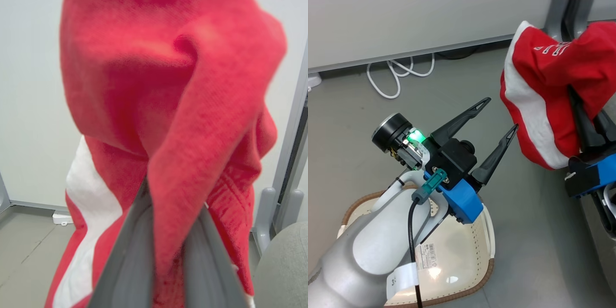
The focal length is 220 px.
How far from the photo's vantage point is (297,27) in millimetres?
454

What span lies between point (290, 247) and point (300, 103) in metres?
0.37

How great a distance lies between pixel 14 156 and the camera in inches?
30.63

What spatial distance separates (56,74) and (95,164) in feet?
1.96

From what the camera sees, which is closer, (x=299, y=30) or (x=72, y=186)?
(x=72, y=186)

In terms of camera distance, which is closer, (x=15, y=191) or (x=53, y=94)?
(x=53, y=94)

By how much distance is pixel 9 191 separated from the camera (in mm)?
856

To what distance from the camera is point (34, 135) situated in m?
0.72

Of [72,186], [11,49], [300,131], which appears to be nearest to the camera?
[72,186]

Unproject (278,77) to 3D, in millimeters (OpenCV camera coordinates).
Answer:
(305, -187, 504)

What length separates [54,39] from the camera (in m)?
0.58

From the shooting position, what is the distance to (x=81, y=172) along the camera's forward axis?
0.423ft

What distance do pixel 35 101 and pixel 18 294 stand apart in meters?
0.55

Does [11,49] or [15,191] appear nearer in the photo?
[11,49]

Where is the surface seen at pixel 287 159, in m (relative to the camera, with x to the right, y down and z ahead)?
(0.377, 0.016, 0.585)

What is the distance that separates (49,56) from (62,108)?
0.468 ft

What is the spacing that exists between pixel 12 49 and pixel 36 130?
9.23 inches

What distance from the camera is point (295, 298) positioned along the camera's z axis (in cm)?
27.4

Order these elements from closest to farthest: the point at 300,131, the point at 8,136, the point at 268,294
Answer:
the point at 268,294
the point at 300,131
the point at 8,136

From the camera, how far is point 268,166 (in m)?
0.60

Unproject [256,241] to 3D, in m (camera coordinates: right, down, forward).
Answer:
(0.329, 0.282, 0.667)

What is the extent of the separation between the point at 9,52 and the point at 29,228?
607 millimetres

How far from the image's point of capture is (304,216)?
64.4 cm
